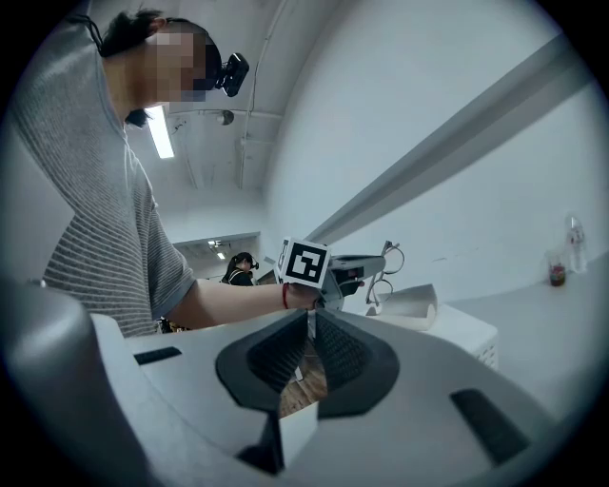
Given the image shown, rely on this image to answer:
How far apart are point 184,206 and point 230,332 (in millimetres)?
3487

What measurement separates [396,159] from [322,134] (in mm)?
702

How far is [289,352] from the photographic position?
8.4cm

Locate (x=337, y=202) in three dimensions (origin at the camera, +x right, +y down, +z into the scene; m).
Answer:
(0.227, -0.279, 0.996)

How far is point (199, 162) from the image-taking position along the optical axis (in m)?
1.98

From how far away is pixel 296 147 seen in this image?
4.619 ft

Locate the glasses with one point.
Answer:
(389, 271)

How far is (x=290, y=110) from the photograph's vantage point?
134.4cm

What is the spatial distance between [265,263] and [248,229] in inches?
42.57

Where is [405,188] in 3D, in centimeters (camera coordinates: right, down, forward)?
(53.7, -28.0, 65.3)

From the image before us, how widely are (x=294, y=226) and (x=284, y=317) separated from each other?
5.743 ft

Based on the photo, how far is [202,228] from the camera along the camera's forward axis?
255.9 centimetres

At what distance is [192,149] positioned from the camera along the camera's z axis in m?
1.69

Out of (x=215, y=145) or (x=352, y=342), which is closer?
(x=352, y=342)

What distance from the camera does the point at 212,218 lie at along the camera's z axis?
2681 mm

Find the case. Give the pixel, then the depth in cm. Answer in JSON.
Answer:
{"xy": [410, 304], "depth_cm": 26.5}

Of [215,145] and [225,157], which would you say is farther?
[225,157]

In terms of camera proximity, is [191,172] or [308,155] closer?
[308,155]

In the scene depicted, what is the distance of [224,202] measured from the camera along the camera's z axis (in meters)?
2.83
